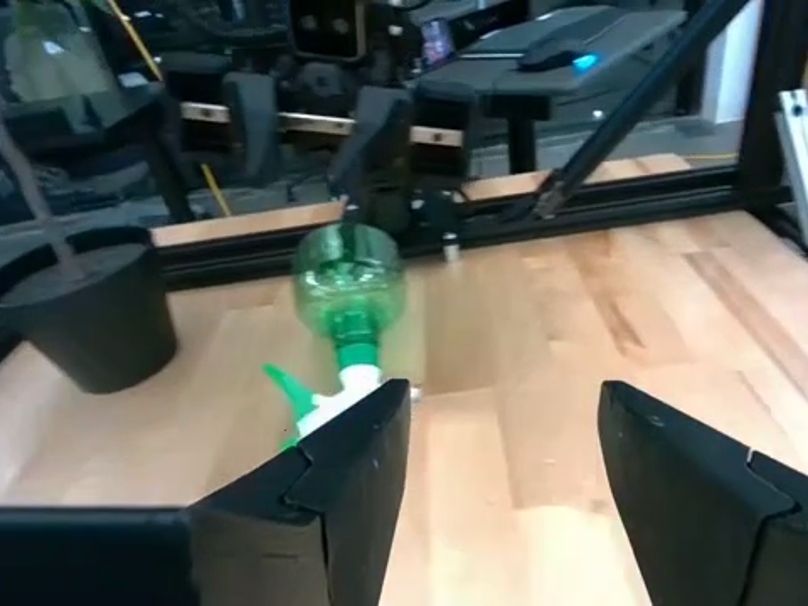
Q: How far forward must the end effector still travel before its fingertips draw even with the black pot at (86, 310) (centimeters)?
A: Approximately 25.7 cm.
Q: L/R offset to the black pot at (86, 310) from the tips (centimeters)?
A: Left 26.7 cm.
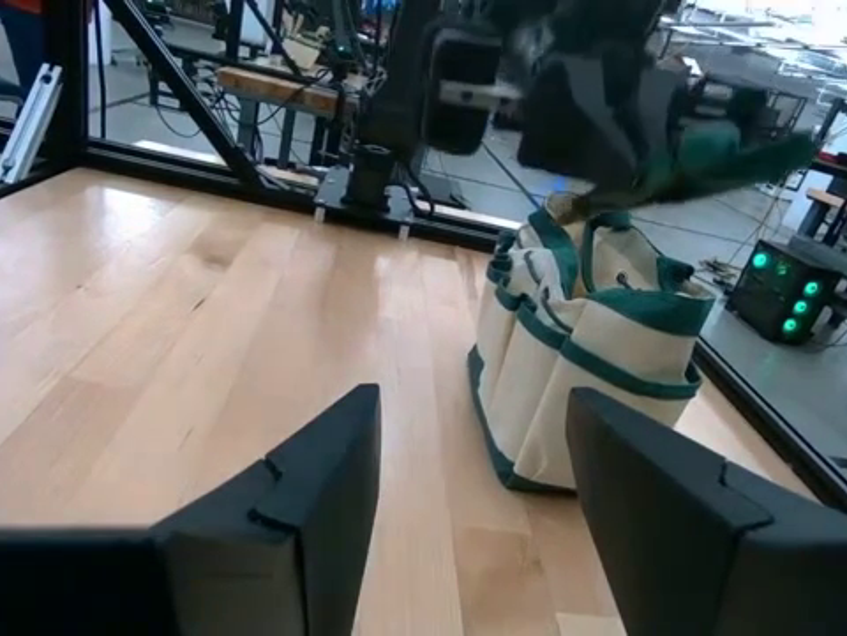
Q: How far forward must the end effector still travel before its fingertips draw even with the bag at (590, 363) (centimeters)?
A: Approximately 17.8 cm.
Q: L/R offset to the bag at (590, 363) from the tips (centimeters)?
A: Right 7.4 cm.
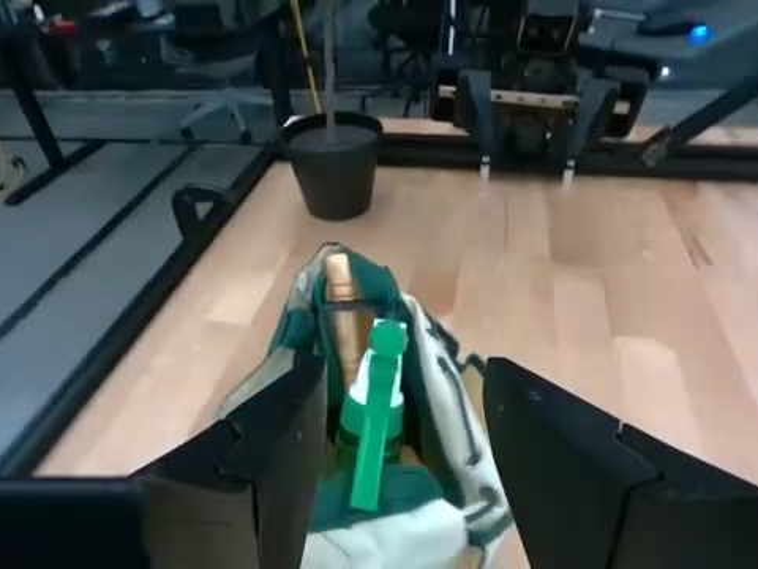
Q: How far forward must the end effector still travel before its fingertips draw even with the wooden handle at (340, 293) (centimeters)?
A: Approximately 19.2 cm.
Q: L/R offset to the wooden handle at (340, 293) from the tips (centimeters)?
A: Left 2.1 cm.
